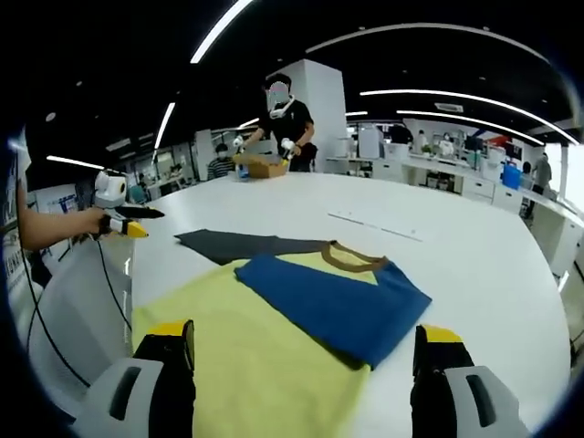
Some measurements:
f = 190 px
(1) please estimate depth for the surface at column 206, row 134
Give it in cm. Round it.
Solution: Approximately 524 cm.
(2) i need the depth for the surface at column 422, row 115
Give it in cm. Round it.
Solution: It's 427 cm away.
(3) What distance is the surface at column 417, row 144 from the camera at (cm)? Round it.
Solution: It's 432 cm away.
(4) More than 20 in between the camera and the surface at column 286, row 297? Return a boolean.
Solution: False
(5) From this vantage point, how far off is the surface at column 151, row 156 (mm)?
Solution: Somewhere near 4495 mm.
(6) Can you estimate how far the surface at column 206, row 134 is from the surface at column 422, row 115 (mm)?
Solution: About 6949 mm, straight-line.
